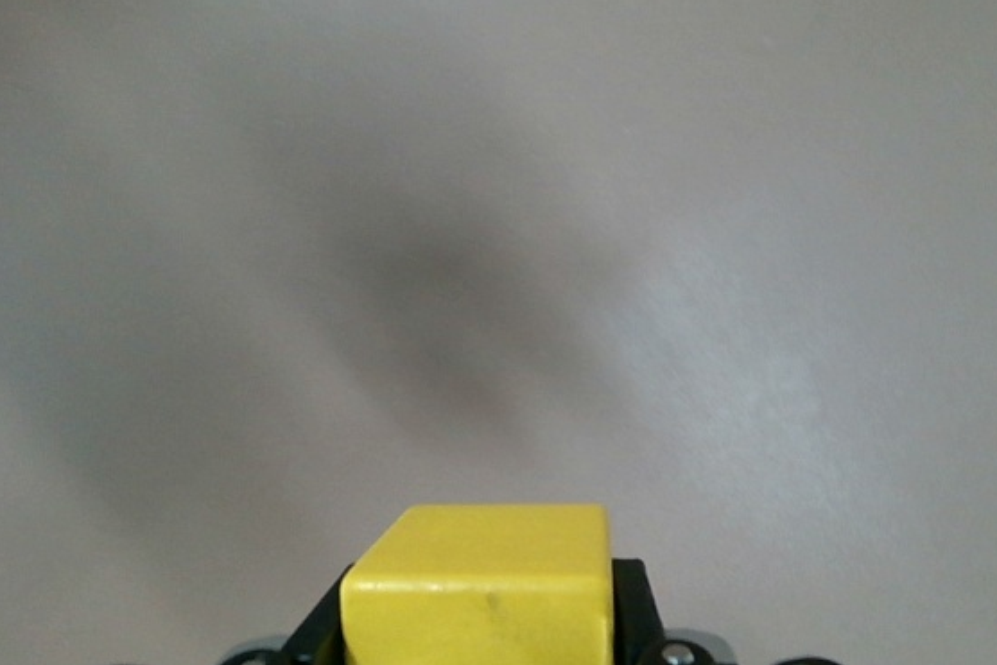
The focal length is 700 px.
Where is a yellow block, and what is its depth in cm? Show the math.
Location: (481, 604)
Edge pixels: (345, 636), (612, 636)
Apparent size = 612 - 345 = 267 px
Actual size ~ 4.9 cm
Distance from the camera = focal length * actual size / apparent size = 700 * 4.9 / 267 = 12.8 cm
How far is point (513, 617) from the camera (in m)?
0.125
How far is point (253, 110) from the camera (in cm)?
32.6
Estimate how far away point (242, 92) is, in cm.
32.6
